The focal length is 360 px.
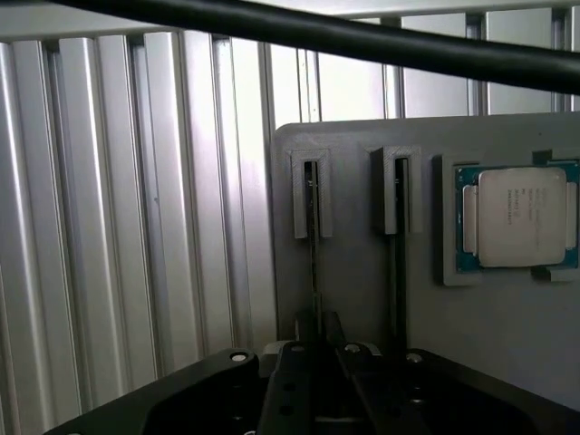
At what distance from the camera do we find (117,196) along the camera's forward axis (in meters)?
0.171

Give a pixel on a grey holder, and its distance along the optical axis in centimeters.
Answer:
(352, 281), 16.7 centimeters

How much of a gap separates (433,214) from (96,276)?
0.536 ft

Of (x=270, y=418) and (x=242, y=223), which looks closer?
(x=270, y=418)

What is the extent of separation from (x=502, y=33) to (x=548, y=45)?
0.075ft

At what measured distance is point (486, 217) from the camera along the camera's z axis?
0.151m

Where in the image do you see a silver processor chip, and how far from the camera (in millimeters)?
(515, 217), 150 millimeters

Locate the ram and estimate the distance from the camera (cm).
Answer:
(313, 246), 15.4 cm

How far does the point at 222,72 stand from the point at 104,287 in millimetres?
119

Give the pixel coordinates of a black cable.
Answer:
(362, 40)

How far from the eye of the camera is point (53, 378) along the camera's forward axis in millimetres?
176

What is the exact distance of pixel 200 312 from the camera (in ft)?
0.572

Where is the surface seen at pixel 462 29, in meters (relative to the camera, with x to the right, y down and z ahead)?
(0.081, -0.090, 0.165)

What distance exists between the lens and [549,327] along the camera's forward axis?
0.551 ft

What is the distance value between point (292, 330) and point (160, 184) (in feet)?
0.309

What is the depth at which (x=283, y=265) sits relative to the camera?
0.168 meters

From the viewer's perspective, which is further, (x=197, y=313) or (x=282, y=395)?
(x=197, y=313)

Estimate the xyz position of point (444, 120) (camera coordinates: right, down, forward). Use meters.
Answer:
(0.071, -0.046, 0.162)

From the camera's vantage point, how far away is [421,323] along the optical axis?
0.552 ft

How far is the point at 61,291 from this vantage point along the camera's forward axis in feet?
0.569
